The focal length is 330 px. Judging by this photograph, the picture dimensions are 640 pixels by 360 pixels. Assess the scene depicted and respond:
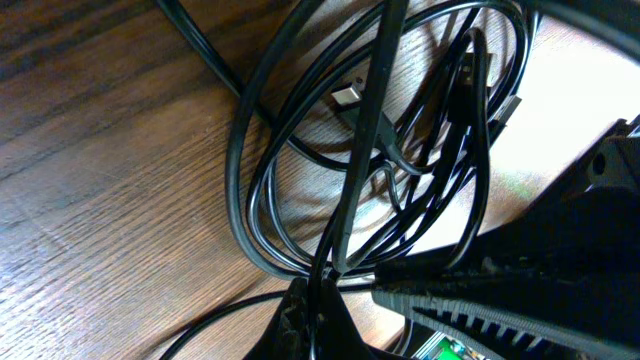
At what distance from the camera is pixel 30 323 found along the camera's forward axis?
82 mm

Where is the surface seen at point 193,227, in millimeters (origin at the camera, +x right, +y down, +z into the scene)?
(-38, 14, 97)

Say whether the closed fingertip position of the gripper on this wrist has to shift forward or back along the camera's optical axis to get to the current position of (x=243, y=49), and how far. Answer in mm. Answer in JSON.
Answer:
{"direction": "back", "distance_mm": 18}

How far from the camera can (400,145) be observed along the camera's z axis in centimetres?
13.5

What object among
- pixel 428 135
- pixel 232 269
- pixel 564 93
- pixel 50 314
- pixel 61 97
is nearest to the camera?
pixel 61 97

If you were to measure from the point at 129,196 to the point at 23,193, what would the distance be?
2.0cm

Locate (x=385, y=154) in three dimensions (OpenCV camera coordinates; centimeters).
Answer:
(2.5, -1.0, 12.4)

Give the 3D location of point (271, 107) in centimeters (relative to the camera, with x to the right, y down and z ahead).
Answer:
(-1.4, -2.0, 9.1)

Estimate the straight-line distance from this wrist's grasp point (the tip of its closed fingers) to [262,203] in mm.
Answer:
35

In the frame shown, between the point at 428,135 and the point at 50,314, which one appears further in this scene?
the point at 428,135

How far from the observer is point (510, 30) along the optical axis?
14.4 cm

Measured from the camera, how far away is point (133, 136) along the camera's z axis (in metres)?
0.07

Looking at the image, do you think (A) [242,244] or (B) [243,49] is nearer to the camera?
(B) [243,49]

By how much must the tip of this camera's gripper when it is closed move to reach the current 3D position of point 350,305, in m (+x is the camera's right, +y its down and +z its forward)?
(0.020, 0.045, 0.109)

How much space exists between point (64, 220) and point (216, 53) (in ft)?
0.17

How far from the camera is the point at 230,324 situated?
5.34 inches

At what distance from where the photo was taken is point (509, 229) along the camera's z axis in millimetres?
104

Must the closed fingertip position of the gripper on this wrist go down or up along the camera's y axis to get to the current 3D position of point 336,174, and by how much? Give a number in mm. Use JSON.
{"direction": "up", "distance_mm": 36}

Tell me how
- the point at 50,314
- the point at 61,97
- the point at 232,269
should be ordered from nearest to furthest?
the point at 61,97 < the point at 50,314 < the point at 232,269

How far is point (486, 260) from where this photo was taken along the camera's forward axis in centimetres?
10.3

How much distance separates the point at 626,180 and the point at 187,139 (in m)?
0.13

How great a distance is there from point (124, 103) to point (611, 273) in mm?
136

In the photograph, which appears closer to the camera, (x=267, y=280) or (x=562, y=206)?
(x=562, y=206)

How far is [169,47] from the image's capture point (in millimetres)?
68

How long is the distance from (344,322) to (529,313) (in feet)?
0.18

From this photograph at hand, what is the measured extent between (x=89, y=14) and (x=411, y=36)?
0.299ft

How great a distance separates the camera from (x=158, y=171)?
0.266 feet
